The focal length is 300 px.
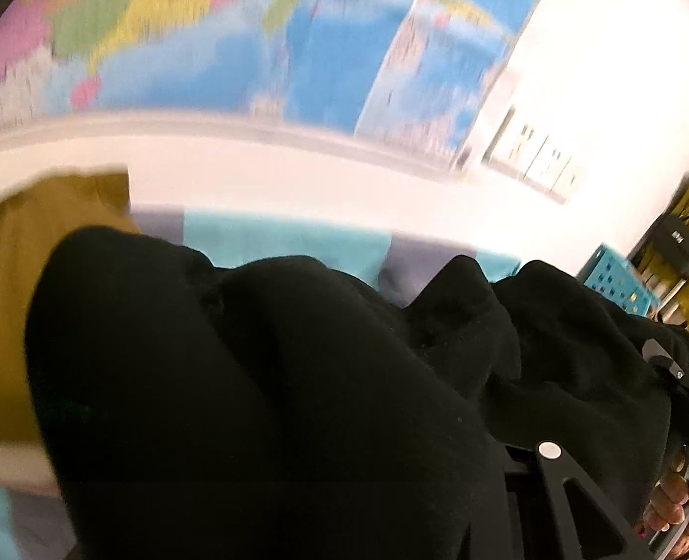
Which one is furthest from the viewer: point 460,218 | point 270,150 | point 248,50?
point 460,218

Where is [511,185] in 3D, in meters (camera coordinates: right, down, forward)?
(0.237, -0.139, 0.373)

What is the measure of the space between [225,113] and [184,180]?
0.078 m

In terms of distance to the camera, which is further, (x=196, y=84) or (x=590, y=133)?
(x=590, y=133)

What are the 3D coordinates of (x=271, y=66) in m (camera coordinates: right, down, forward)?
(-0.064, -0.182, 0.207)

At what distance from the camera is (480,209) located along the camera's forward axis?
392 mm

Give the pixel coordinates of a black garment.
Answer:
(269, 401)

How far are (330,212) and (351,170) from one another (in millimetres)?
55

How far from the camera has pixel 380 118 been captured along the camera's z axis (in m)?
0.270

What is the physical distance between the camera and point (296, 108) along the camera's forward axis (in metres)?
0.243

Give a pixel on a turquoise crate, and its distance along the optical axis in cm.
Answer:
[614, 278], 55.8 cm

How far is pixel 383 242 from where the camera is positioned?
0.379 m

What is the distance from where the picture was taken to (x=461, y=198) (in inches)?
14.58

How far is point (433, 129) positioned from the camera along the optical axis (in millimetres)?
290

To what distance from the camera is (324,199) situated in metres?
0.323

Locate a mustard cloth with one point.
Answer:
(6, 302)

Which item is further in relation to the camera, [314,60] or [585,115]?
[585,115]

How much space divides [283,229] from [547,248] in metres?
0.509

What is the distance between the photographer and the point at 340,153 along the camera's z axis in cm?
28.9

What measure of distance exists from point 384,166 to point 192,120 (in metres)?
0.203
